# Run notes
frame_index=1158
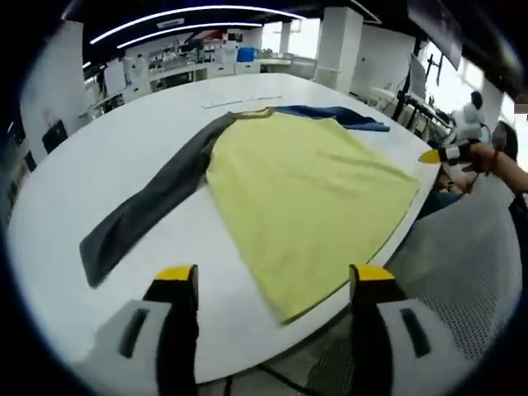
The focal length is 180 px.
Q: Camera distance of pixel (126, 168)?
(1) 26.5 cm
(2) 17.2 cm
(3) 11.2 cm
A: (1) 26.5 cm
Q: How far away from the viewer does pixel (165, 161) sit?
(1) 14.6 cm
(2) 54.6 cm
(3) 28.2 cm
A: (3) 28.2 cm
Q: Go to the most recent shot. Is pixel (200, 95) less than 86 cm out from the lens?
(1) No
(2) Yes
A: (2) Yes
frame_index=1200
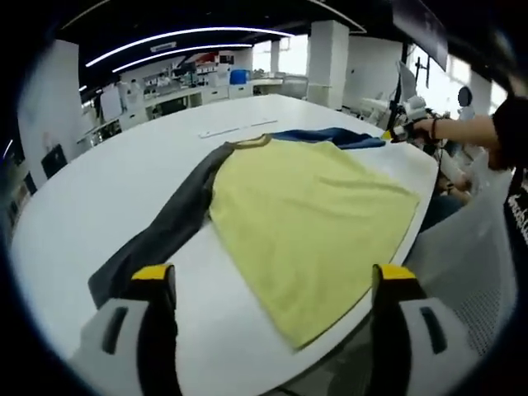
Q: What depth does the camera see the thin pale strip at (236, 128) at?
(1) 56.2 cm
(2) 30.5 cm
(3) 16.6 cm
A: (1) 56.2 cm
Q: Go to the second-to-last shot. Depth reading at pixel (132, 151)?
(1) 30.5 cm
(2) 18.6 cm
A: (1) 30.5 cm
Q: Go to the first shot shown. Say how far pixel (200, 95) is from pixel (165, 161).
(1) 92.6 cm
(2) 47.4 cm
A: (2) 47.4 cm
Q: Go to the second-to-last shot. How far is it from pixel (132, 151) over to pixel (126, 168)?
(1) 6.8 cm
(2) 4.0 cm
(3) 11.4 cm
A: (1) 6.8 cm
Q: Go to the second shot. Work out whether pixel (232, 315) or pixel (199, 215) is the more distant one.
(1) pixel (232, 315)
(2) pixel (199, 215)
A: (2) pixel (199, 215)
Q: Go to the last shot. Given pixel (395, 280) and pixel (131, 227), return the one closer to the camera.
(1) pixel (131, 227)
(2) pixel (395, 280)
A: (2) pixel (395, 280)
